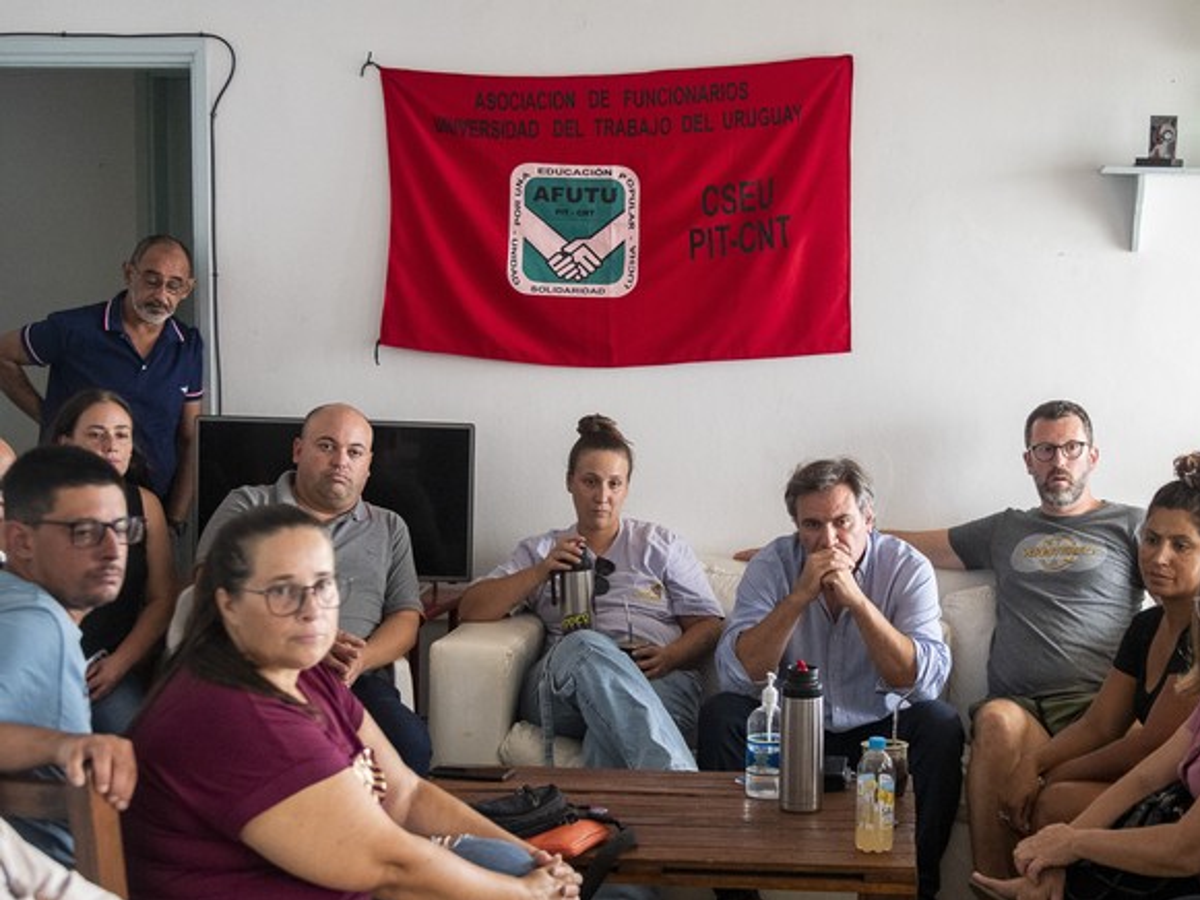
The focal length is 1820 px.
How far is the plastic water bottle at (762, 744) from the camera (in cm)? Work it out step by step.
Edges: (769, 673), (764, 800)
Real size across the line of sight ≈ 23.8 cm
Size in pixels = √((769 - 764)² + (800 - 673)²) = 127 px
Distance = focal length · real size / size in pixels = 1820 · 23.8 / 127 = 341.1 cm
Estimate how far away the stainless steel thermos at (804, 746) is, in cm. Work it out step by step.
Edges: (803, 661), (801, 813)
Real size across the line of sight ≈ 27.3 cm
Size in pixels = √((803 - 801)² + (813 - 661)²) = 152 px
Distance = focal length · real size / size in pixels = 1820 · 27.3 / 152 = 326.9 cm
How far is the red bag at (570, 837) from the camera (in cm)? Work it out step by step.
Edges: (540, 850), (610, 824)
Real size across the line of sight ≈ 12.5 cm
Size in pixels = √((610 - 540)² + (850 - 824)²) = 75 px
Distance = focal length · real size / size in pixels = 1820 · 12.5 / 75 = 303.3 cm
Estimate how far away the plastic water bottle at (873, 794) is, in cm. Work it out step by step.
Edges: (877, 736), (874, 853)
Real size across the line of sight ≈ 19.6 cm
Size in pixels = √((877 - 874)² + (853 - 736)²) = 117 px
Distance = focal length · real size / size in pixels = 1820 · 19.6 / 117 = 304.9 cm
